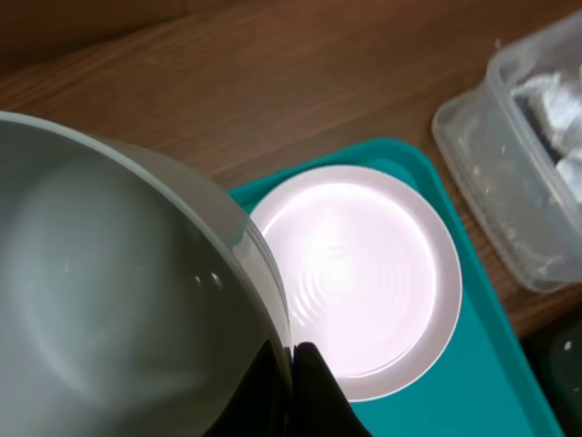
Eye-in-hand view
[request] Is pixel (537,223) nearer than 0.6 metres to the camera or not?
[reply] yep
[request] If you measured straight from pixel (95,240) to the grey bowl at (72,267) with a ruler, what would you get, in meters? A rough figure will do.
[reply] 0.01
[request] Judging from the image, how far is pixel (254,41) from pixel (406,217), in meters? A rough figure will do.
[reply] 0.22
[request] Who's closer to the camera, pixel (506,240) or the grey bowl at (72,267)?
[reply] grey bowl at (72,267)
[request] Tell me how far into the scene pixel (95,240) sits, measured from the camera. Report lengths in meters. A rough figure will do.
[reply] 0.12
